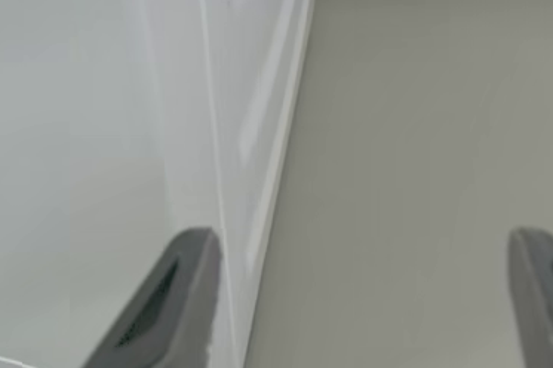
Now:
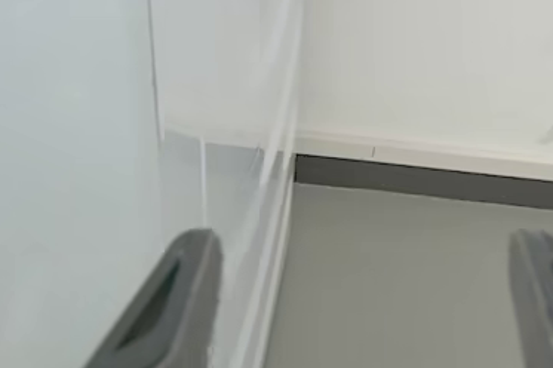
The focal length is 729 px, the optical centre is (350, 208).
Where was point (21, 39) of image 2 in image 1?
out of view
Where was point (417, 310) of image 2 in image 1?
[456, 95]
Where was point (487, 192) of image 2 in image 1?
out of view
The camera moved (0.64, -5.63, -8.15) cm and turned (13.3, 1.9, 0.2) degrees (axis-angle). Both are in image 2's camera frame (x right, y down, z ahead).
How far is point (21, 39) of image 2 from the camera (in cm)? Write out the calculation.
In image 1: out of view, so can't triangulate
Depth by eye ≈ 20.1 cm
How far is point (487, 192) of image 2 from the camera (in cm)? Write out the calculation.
In image 1: out of view, so can't triangulate
Depth by eye ≈ 95.3 cm
